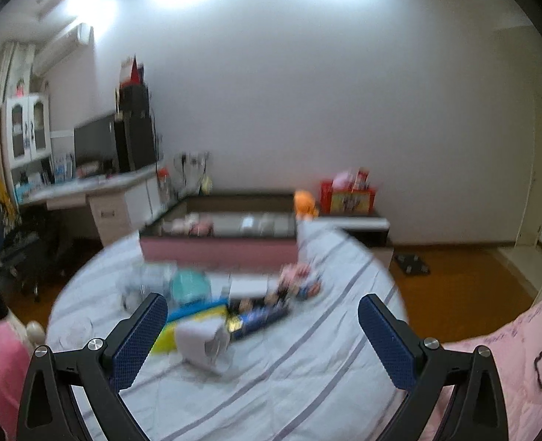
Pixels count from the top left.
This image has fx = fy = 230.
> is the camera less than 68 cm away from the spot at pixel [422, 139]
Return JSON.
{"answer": false}
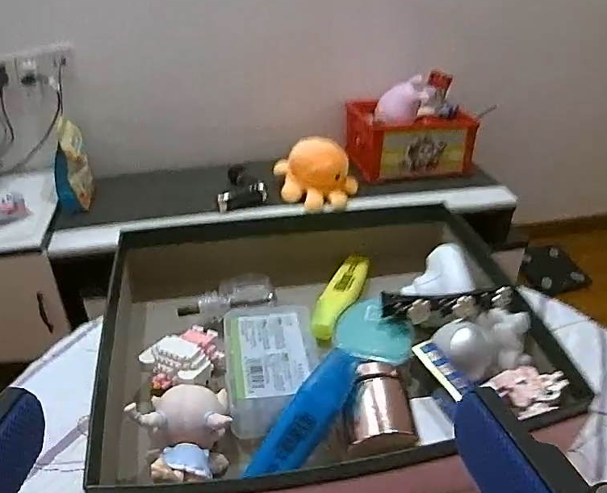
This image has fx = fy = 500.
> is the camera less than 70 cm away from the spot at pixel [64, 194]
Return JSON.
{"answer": false}
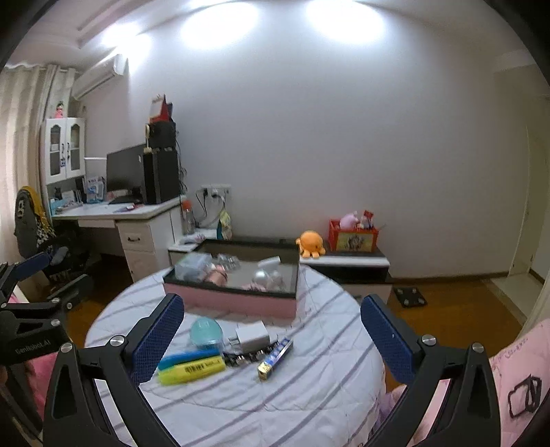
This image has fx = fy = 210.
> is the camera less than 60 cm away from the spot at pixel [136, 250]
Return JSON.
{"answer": false}
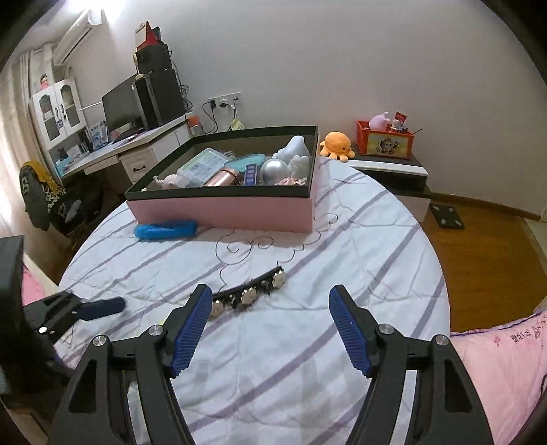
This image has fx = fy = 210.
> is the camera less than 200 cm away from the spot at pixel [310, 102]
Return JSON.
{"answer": true}
